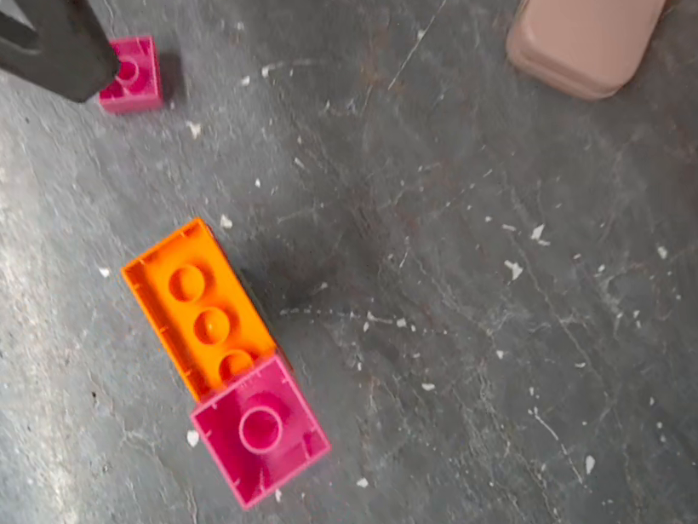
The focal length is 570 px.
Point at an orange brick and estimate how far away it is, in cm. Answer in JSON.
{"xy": [184, 284], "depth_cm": 19.5}
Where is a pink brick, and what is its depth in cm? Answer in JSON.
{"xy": [258, 426], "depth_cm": 17.6}
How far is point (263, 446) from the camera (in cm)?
17.2
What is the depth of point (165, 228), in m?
0.318
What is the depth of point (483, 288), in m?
0.326
